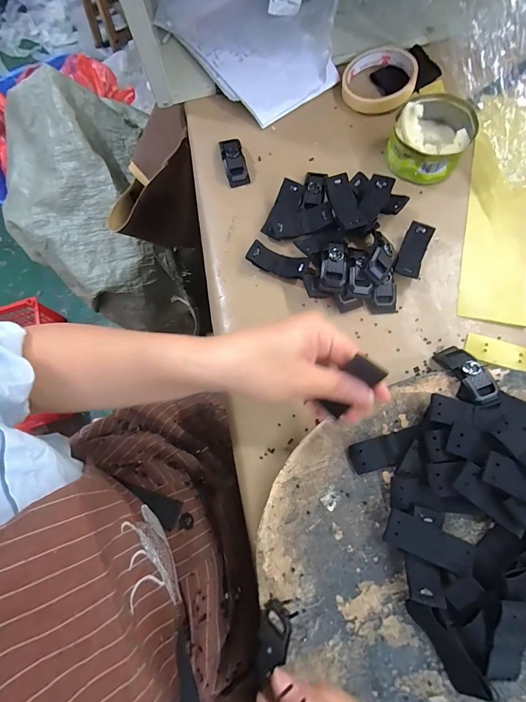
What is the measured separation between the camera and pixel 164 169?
0.52 meters

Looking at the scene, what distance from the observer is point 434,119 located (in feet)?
1.30

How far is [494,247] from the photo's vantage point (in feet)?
1.19

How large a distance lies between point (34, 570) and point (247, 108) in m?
0.50

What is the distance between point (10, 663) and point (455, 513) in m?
0.30

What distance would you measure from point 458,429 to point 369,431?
0.07m

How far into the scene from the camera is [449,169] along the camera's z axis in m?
0.37

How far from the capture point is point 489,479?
0.25 m

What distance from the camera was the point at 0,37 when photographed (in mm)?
1871

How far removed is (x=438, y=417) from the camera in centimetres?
28.1

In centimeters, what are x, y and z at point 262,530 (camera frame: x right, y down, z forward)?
(-0.1, 15.1, 28.0)

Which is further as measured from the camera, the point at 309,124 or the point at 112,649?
the point at 309,124

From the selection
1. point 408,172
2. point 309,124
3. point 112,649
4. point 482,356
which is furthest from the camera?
point 309,124

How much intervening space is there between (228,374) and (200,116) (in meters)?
0.39

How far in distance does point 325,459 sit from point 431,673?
0.17 m

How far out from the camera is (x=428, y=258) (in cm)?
35.8

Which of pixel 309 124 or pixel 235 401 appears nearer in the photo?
pixel 235 401

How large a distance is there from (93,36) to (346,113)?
6.735 ft

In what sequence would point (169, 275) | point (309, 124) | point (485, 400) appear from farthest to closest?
point (169, 275) > point (309, 124) > point (485, 400)

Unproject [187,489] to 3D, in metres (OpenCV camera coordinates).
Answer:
(-0.080, 0.148, 0.356)

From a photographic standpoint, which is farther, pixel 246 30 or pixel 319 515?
pixel 246 30

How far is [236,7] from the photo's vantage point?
0.45m

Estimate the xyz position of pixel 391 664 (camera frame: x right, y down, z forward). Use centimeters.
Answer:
(9.7, 23.6, 25.1)
